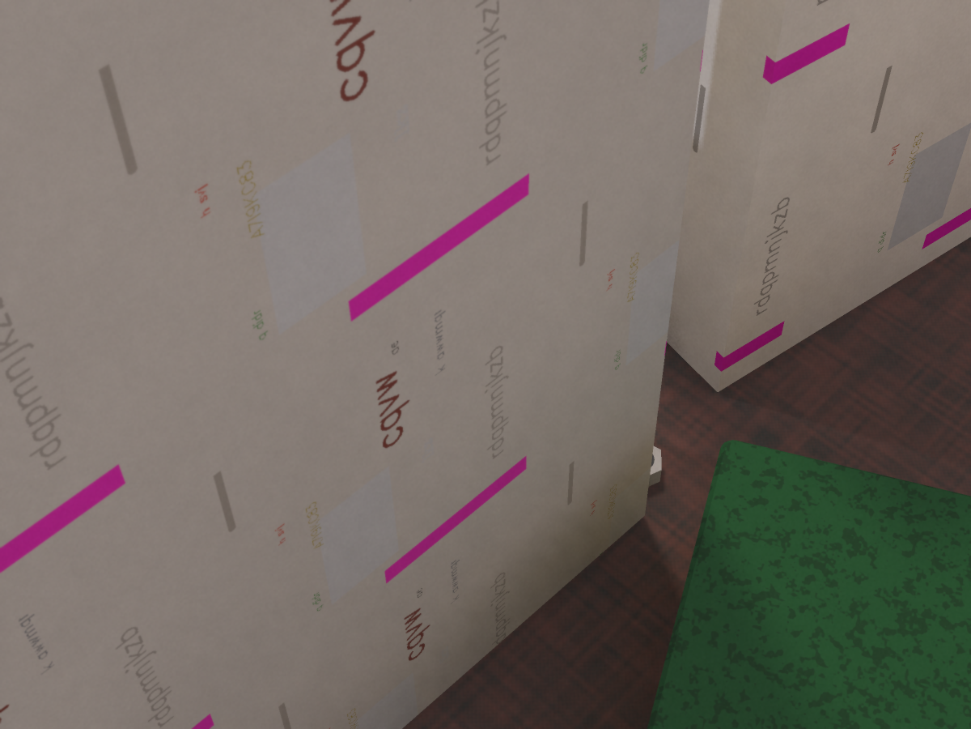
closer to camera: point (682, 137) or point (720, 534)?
point (682, 137)
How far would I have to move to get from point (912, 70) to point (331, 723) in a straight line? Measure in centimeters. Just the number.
17.7
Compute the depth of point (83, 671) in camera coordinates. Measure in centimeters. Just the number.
21.4
